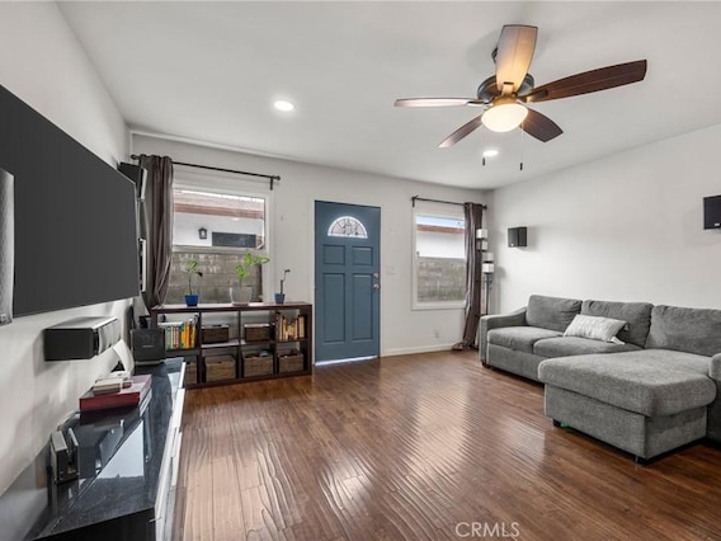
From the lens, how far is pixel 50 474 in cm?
119

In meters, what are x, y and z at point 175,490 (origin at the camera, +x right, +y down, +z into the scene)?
(-0.98, 1.17, 1.82)

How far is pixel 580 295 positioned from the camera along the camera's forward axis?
412 cm

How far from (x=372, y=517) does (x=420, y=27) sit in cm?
257

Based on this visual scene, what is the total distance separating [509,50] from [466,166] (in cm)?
273

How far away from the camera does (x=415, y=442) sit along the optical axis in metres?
2.33

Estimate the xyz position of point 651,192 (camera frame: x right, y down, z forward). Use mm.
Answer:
(3054, -817, 3432)

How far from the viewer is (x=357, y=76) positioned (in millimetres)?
2362

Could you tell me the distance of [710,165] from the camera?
3013 millimetres

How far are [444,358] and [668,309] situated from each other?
2.47m

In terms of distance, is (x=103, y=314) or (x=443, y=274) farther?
(x=443, y=274)

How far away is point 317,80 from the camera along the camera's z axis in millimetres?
2414

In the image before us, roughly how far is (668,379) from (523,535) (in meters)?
1.42

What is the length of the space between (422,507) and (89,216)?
2.09m

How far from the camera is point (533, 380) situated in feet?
11.9

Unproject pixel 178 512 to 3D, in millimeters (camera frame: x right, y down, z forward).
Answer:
(-884, 1179, 1668)

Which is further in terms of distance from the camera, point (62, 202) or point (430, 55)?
point (430, 55)

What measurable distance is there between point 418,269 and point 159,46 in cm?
390

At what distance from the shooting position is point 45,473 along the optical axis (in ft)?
3.96

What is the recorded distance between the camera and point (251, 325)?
3.76 metres

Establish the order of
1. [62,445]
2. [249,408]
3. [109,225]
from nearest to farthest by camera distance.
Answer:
[62,445], [109,225], [249,408]

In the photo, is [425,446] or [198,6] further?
[425,446]

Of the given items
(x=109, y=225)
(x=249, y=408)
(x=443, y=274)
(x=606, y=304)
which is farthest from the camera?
(x=443, y=274)
